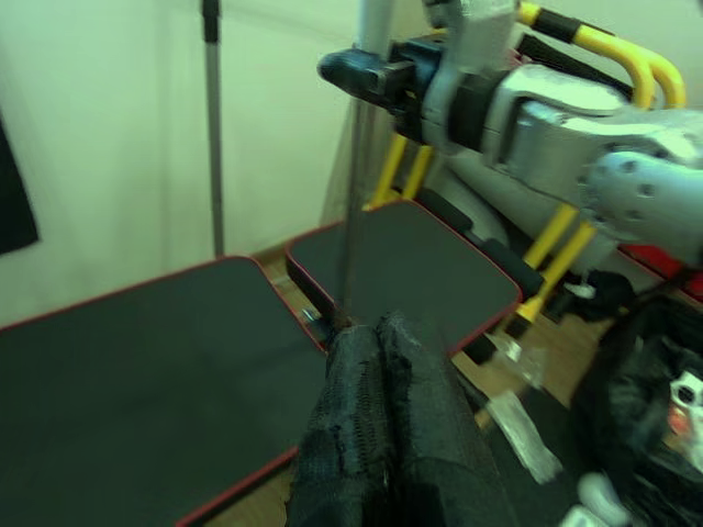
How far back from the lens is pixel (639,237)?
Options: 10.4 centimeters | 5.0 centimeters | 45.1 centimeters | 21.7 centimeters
21.7 centimeters
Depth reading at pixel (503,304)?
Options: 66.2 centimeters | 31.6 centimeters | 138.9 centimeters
66.2 centimeters
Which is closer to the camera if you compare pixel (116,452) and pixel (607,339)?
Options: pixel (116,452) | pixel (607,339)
pixel (116,452)
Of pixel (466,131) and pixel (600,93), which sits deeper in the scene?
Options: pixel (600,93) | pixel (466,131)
pixel (466,131)
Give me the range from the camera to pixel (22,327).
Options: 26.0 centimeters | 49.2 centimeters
49.2 centimeters
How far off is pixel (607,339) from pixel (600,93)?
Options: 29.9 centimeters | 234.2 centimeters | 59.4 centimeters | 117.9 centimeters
117.9 centimeters
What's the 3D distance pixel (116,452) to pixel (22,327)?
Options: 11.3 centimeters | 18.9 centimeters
18.9 centimeters
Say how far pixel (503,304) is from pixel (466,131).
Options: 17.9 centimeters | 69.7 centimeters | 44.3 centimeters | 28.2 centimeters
44.3 centimeters
